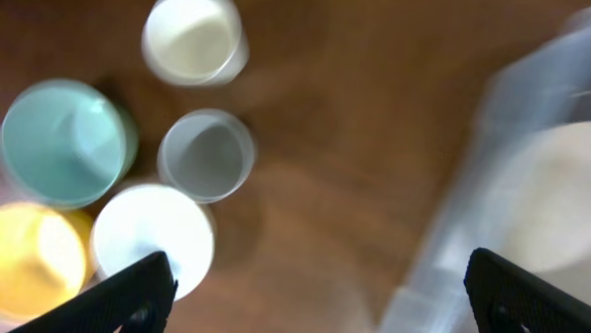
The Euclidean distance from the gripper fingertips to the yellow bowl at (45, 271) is 0.430 m.
